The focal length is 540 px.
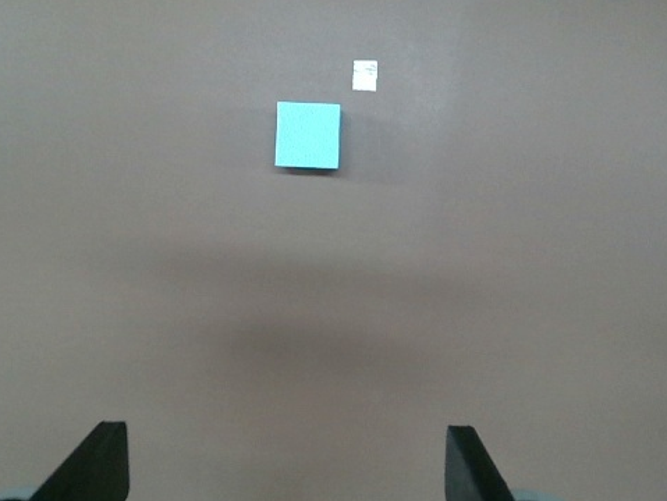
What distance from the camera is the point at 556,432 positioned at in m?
0.62

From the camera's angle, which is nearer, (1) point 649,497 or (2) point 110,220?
(2) point 110,220

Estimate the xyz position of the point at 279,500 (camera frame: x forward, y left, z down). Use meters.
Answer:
(0.640, 0.064, 0.293)

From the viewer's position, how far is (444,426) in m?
0.62

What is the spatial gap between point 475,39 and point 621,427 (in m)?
0.46

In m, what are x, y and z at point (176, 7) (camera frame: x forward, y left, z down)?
(0.544, 0.163, -0.252)

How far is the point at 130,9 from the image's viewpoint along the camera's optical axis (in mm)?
545

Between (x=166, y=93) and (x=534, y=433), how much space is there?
55.3 centimetres

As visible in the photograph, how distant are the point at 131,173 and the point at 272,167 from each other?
15.3 cm

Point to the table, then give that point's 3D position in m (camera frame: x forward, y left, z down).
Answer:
(287, 478), at (0.635, 0.054, 0.265)

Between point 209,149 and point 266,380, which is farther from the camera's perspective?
point 266,380

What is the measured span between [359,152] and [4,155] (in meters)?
0.39

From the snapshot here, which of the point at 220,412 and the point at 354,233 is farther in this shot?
the point at 220,412

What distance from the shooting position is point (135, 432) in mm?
627

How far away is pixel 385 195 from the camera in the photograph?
57.6 cm

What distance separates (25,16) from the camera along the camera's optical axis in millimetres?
547

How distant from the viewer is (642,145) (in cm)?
56.3

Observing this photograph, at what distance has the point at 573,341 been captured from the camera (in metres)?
0.60
